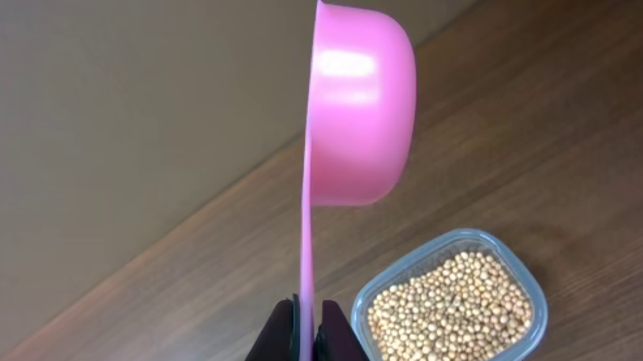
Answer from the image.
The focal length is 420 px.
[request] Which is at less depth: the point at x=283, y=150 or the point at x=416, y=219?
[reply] point at x=416, y=219
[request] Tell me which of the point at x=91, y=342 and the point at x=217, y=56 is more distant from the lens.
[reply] point at x=91, y=342
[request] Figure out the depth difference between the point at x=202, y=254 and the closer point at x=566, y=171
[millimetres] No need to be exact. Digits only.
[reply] 190
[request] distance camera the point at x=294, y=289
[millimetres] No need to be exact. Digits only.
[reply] 537
